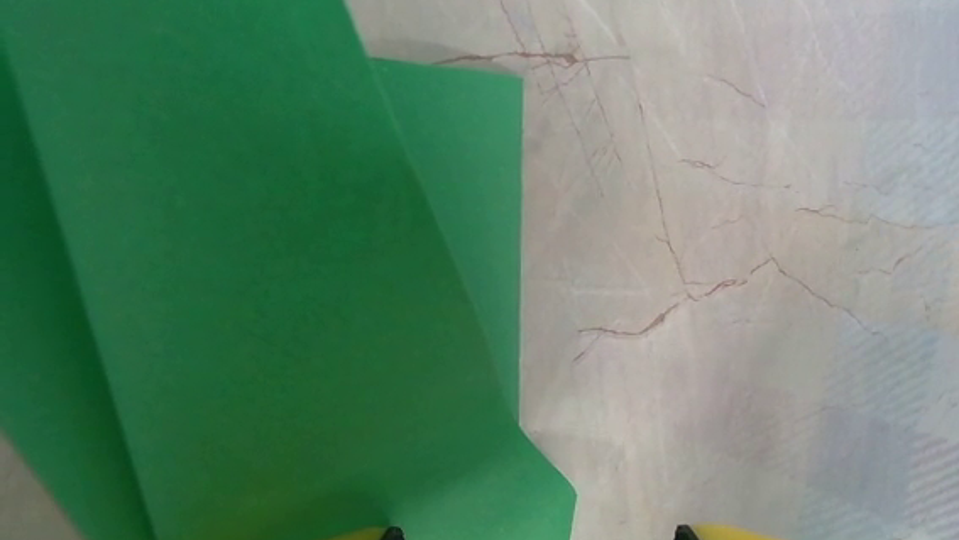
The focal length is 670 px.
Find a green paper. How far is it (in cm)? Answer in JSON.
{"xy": [291, 342], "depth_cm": 7.8}
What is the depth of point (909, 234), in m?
0.229
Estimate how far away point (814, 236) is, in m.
0.175
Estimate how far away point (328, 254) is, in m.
0.078
